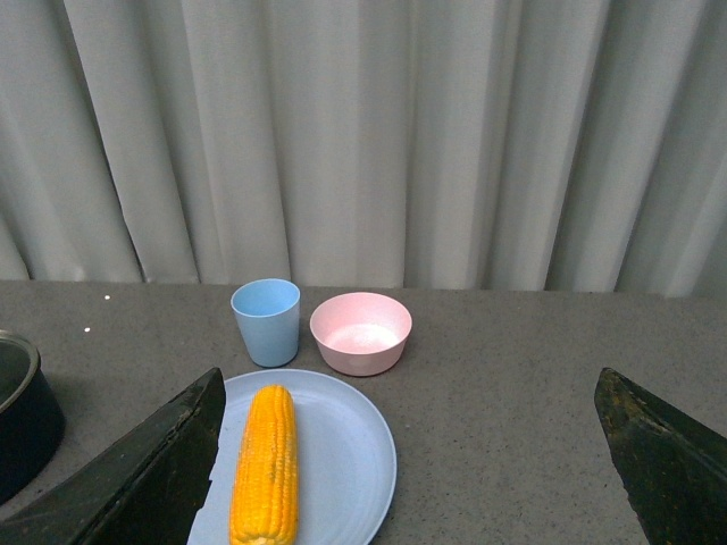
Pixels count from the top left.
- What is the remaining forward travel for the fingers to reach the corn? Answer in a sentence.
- The remaining forward travel before the fingers are even with the corn is 12.0 centimetres.
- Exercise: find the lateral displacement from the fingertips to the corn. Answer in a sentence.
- Centering the tool tip on the corn calls for a sideways translation of 8.0 centimetres to the left.
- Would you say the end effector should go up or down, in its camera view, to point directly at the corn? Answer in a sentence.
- In the camera picture, the vertical way to aim at the corn is down.
